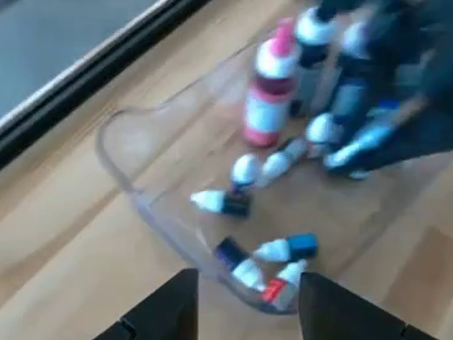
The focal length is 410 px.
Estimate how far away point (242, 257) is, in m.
0.32
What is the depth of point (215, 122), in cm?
39.2
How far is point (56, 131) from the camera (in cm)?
37.6
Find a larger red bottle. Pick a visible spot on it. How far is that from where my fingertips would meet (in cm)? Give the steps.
Where the fingertips would meet: pixel (257, 292), depth ≈ 11.0 cm
Larger red bottle: pixel (274, 84), depth ≈ 31.3 cm
Forward = object depth − fingertip depth = 31.3 − 11.0 = 20.3 cm
Right of the fingertips ≈ 3.2 cm
Down from the fingertips ≈ -12.2 cm
Straight-line distance = √(forward² + right² + down²) = √(20.3² + 3.2² + (-12.2)²) = 23.9 cm
